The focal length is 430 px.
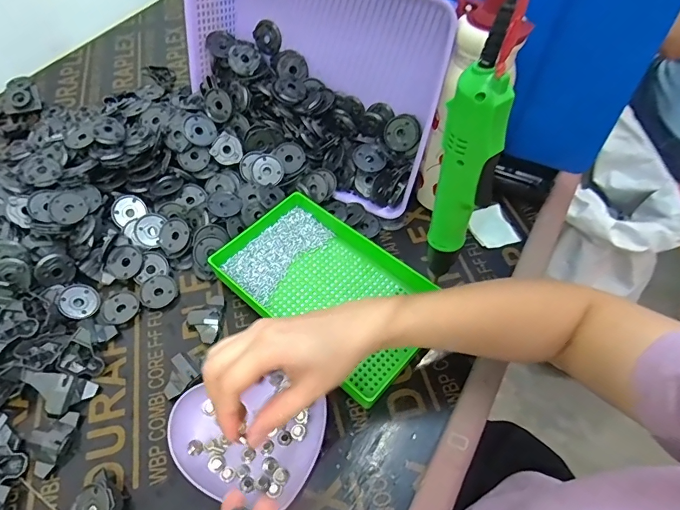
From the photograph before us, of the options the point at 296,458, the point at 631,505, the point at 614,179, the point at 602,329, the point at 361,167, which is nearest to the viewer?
the point at 631,505

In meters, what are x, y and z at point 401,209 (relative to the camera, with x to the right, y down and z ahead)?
(0.077, -0.058, 0.545)

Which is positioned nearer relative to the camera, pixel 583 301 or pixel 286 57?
pixel 583 301

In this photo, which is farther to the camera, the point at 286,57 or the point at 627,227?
the point at 627,227

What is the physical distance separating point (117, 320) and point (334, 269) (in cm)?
25.6

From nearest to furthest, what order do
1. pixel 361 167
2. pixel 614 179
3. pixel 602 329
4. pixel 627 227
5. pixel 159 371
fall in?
pixel 602 329 → pixel 159 371 → pixel 361 167 → pixel 627 227 → pixel 614 179

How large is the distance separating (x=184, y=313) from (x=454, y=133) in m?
0.34

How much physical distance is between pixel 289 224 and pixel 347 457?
0.917 ft

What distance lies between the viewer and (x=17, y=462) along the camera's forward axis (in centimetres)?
38.1

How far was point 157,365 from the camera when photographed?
0.45 meters

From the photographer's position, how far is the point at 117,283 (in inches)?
20.06

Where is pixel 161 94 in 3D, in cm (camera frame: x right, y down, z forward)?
(-28.2, -25.2, 66.8)

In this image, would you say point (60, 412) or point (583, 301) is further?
point (60, 412)

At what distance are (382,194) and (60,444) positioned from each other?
1.473 feet

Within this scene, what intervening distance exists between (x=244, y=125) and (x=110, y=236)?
22.2 centimetres

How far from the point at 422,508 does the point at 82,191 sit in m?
0.51

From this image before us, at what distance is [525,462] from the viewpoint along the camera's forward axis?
53.4 cm

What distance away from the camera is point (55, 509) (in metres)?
0.36

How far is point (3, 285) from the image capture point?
435 millimetres

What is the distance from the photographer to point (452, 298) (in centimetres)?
36.5

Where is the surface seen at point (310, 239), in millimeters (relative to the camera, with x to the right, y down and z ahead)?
(-37, -19, 532)

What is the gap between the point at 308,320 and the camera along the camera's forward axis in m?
0.30

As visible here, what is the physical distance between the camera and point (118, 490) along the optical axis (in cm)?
37.5
